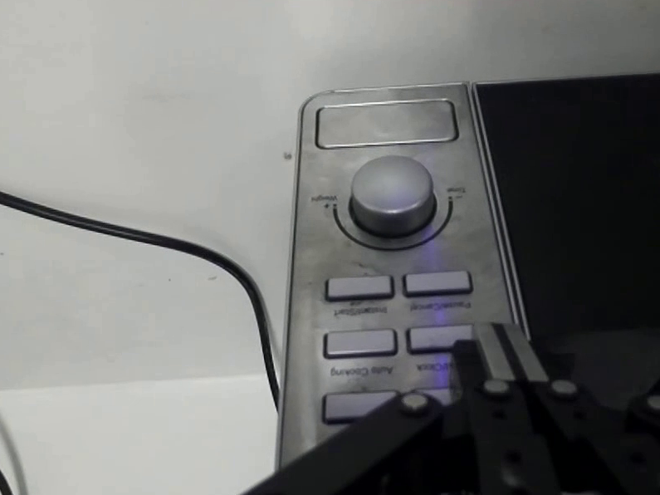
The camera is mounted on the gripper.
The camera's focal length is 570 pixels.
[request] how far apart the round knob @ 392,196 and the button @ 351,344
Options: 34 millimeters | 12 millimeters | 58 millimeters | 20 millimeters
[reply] 58 millimeters
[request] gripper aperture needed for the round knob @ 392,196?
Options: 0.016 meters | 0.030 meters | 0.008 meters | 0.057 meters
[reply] 0.030 meters
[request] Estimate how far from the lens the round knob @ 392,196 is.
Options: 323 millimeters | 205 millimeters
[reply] 205 millimeters
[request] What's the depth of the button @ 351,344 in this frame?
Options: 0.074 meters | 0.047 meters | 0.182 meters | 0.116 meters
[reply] 0.182 meters
